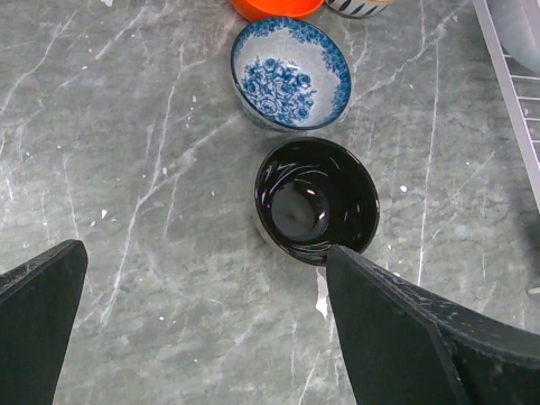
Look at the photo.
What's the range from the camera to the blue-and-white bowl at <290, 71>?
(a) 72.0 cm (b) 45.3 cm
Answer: b
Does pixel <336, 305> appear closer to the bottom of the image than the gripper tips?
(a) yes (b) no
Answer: a
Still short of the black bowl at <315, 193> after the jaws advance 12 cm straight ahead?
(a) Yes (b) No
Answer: a
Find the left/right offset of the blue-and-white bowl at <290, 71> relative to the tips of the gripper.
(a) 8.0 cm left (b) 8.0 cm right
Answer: b
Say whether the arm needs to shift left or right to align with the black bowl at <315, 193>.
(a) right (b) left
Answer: a
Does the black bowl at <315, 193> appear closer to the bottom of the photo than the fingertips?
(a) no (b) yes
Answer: a
